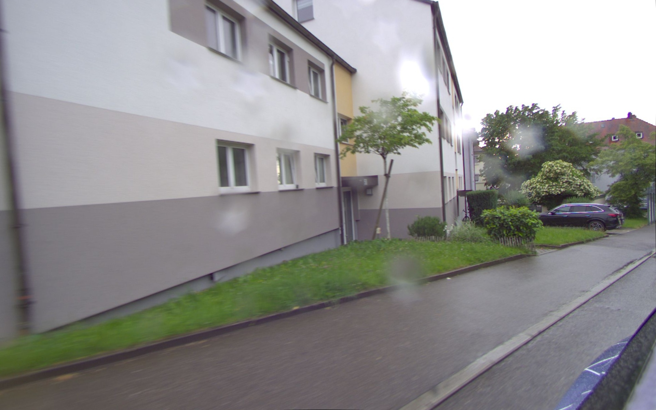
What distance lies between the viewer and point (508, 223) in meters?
9.93

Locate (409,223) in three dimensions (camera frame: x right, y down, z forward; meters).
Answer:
(3.35, 0.83, 13.29)

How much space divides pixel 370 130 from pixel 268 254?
4157 mm

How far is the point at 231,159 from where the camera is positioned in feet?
27.1

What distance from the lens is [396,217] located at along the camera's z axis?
13.5 m

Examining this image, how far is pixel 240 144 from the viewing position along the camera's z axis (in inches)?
300

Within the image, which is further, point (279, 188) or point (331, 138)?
point (331, 138)

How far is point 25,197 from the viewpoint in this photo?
3831 mm

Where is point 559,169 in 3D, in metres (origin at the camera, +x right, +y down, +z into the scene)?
(19.20, -2.43, 27.57)

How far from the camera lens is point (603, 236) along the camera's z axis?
14.8 meters

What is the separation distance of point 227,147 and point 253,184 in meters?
1.07

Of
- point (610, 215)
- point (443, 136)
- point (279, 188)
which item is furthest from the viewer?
point (610, 215)

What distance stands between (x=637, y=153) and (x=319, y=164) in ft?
99.8

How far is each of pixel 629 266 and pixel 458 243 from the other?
13.3 ft

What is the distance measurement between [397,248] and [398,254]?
67cm

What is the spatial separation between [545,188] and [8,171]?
106 ft

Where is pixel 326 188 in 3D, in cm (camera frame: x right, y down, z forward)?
(10, -41, 1112)

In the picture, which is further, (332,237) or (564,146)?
(564,146)

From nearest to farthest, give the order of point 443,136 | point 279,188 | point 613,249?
point 279,188 < point 613,249 < point 443,136

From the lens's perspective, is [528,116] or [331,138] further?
[528,116]

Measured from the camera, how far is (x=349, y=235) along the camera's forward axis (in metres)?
13.2

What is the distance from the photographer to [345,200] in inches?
561

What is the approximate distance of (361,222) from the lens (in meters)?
14.2
